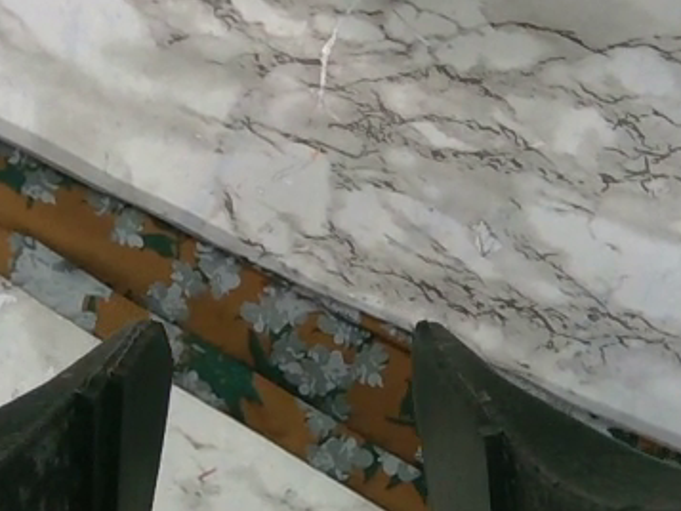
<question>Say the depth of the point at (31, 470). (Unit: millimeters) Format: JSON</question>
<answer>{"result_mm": 79}</answer>
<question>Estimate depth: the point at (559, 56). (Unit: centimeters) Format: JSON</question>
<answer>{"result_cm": 24.2}</answer>
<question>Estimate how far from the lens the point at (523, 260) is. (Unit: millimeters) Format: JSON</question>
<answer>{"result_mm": 249}</answer>
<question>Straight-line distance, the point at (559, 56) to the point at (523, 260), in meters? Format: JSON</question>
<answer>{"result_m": 0.067}</answer>
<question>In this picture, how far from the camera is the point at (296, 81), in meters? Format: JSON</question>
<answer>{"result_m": 0.261}</answer>
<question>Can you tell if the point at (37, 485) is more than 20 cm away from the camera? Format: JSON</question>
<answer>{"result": false}</answer>
